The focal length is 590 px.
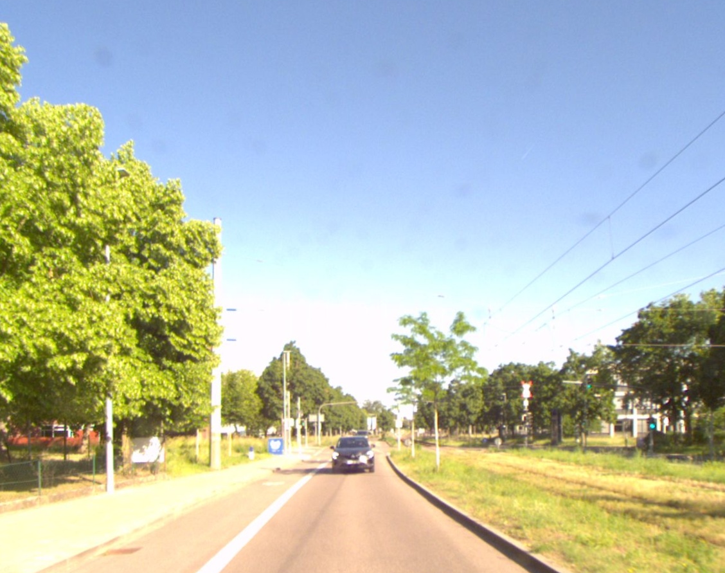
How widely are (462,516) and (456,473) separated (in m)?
12.5

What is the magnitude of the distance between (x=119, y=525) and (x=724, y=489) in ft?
52.5

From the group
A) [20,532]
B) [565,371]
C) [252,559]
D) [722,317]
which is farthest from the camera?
[565,371]

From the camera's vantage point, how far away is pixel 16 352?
989cm

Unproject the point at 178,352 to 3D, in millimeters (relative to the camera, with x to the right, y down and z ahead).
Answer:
(-5607, 2017, 17787)

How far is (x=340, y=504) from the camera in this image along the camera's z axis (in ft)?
45.1

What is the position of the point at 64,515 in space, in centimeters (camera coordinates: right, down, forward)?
(-611, 458, 1110)

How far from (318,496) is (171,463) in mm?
10692

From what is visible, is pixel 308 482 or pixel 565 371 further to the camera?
pixel 565 371

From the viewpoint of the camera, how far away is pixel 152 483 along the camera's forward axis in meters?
17.8

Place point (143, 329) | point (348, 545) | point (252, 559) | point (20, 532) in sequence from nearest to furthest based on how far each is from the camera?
point (252, 559) → point (348, 545) → point (20, 532) → point (143, 329)

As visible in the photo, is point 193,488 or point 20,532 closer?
point 20,532

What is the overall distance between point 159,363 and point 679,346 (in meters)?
46.2

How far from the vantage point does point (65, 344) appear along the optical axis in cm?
1008

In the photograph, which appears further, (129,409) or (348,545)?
(129,409)

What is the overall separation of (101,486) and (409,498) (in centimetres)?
880

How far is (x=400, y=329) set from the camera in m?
20.7

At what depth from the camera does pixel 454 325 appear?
21.1 metres

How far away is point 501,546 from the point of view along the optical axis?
7.76 metres

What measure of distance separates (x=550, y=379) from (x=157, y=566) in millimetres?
72857

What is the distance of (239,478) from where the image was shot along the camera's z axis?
851 inches

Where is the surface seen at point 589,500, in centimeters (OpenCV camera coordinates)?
(579, 535, 1413)

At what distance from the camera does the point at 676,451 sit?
47.0 meters
